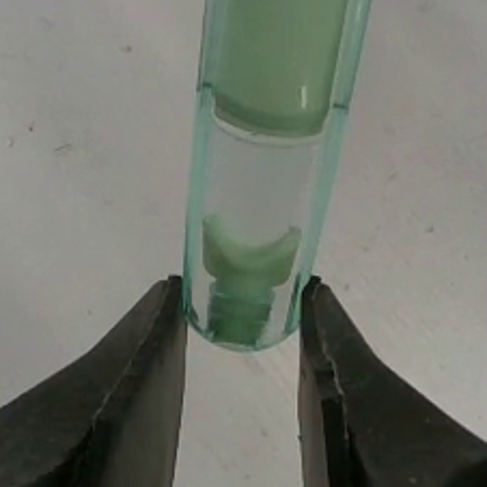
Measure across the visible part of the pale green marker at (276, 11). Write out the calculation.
Actual size ≈ 2.5 cm
Opposite edges: (208, 4), (364, 22)
Size in pixels = √((364 − 208)² + (22 − 4)²) = 157 px
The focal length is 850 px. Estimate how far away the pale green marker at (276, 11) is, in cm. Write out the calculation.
Distance from the camera = focal length × actual size / size in pixels = 850 × 2.5 / 157 = 13.5 cm
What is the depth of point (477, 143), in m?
0.326
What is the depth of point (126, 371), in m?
0.101
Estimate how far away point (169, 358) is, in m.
0.124
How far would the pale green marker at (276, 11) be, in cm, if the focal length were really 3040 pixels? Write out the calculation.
Distance from the camera = focal length × actual size / size in pixels = 3040 × 2.5 / 157 = 48.4 cm
